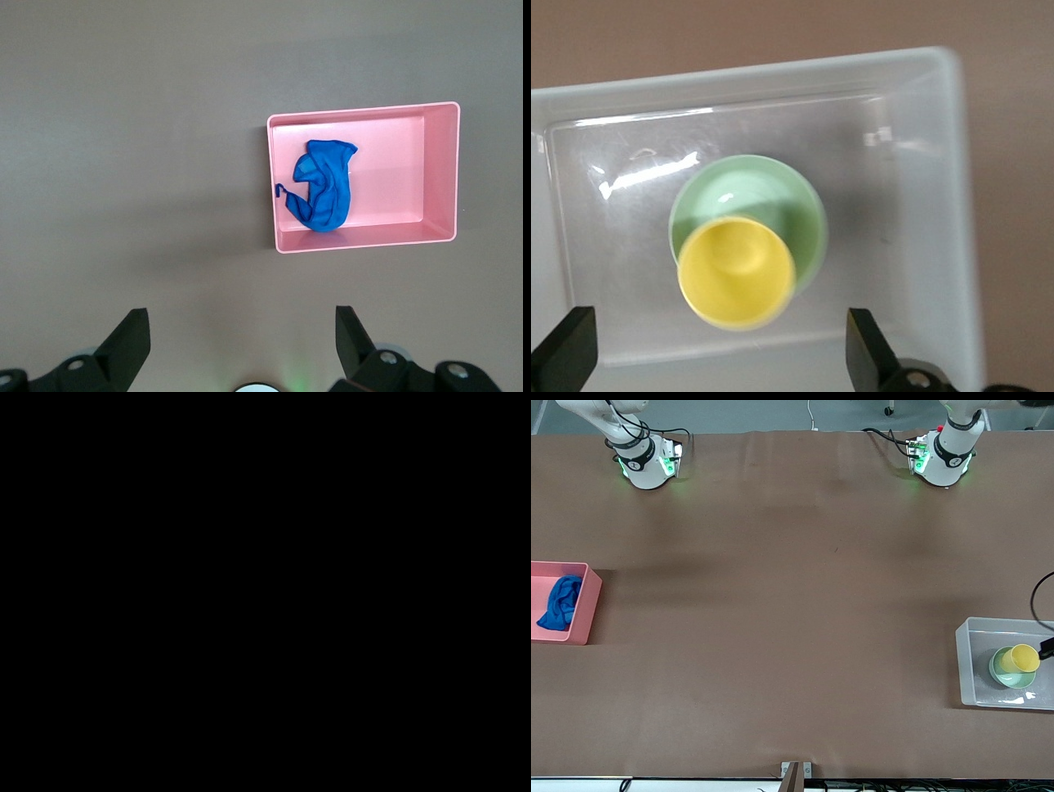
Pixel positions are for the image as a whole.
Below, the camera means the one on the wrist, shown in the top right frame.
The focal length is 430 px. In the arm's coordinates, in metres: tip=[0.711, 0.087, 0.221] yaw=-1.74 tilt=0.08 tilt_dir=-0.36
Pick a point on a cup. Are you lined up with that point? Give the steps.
Cup: pixel (735, 271)
Where the gripper would land: (733, 249)
Gap right in the image ≈ 0.001 m
Gap up in the image ≈ -0.017 m
Image right, in the arm's axes = (cos(yaw), sin(yaw)) = (cos(-1.74), sin(-1.74)) = (-0.168, -0.986)
Image up, in the arm's axes = (-sin(yaw), cos(yaw)) = (0.986, -0.168)
Move = gap right × image right + gap up × image up = 0.001 × (-0.168, -0.986) + (-0.017) × (0.986, -0.168) = (-0.017, 0.002) m
New position = tip + move = (0.711, 0.087) + (-0.017, 0.002) = (0.694, 0.089) m
Distance to move = √((-0.017)² + 0.002²) = 0.017 m
Lined up (within 0.02 m)? 0.017 < 0.02, so yes
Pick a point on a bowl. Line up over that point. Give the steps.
Bowl: pixel (746, 194)
Where the gripper would land: (733, 249)
Gap right in the image ≈ 0.013 m
Gap up in the image ≈ 0.043 m
Image right, in the arm's axes = (cos(yaw), sin(yaw)) = (cos(-1.74), sin(-1.74)) = (-0.168, -0.986)
Image up, in the arm's axes = (-sin(yaw), cos(yaw)) = (0.986, -0.168)
Move = gap right × image right + gap up × image up = 0.013 × (-0.168, -0.986) + 0.043 × (0.986, -0.168) = (0.040, -0.020) m
New position = tip + move = (0.711, 0.087) + (0.040, -0.020) = (0.751, 0.067) m
Distance to move = √(0.040² + (-0.020)²) = 0.045 m
Lined up before moving (within 0.02 m)? 0.045 ≥ 0.02, so no
